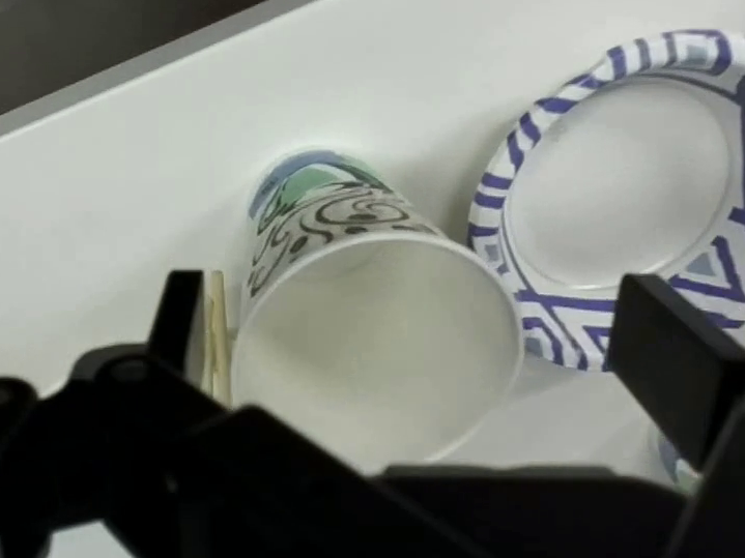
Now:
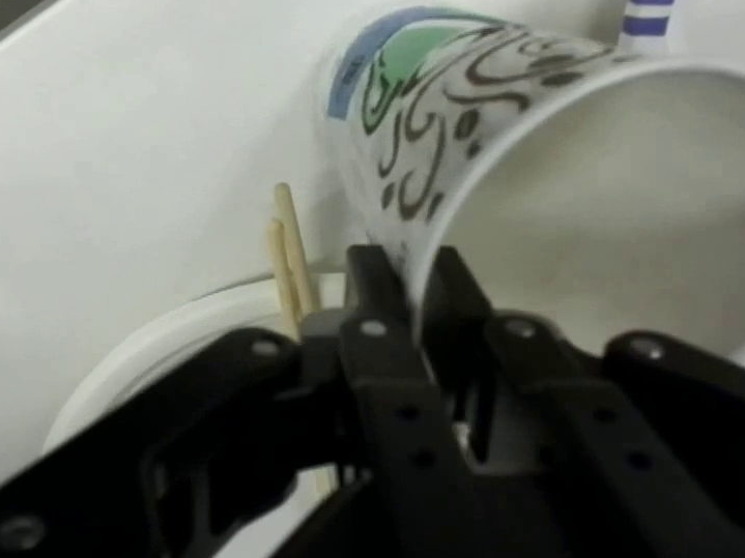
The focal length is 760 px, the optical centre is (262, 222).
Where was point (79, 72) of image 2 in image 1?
[73, 162]
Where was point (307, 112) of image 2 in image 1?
[243, 216]
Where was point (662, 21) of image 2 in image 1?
[500, 200]
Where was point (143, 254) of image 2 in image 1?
[96, 305]
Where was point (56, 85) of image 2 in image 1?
[53, 168]
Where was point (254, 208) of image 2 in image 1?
hidden
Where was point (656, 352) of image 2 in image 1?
on the gripper
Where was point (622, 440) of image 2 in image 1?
on the gripper
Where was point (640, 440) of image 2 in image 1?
on the gripper
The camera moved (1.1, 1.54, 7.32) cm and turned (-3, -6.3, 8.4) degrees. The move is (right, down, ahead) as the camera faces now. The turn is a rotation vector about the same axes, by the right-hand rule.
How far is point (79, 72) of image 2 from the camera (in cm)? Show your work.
In image 1: (73, 162)
Lens distortion: small
With the camera's turn undone = (73, 162) rotated by (3, 6.3, -8.4) degrees = (149, 145)
Disparity in y = 145 − 72 = 73 px
Pixels from centre = 145 − 222 = -77 px
Depth = (focal length × move down − pixels from centre × move ahead) / disparity = (760 × 1.54 − (-77) × 7.32) / 73 = (1170.4 − (-563.64)) / 73 = 1734.04 / 73 = 23.8 cm
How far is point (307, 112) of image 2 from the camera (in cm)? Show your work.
In image 1: (243, 216)
Lens distortion: small
With the camera's turn undone = (243, 216) rotated by (3, 6.3, -8.4) degrees = (323, 173)
Disparity in y = 173 − 112 = 61 px
Pixels from centre = 173 − 222 = -49 px
Depth = (focal length × move down − pixels from centre × move ahead) / disparity = (760 × 1.54 − (-49) × 7.32) / 61 = (1170.4 − (-358.68)) / 61 = 1529.08 / 61 = 25.1 cm
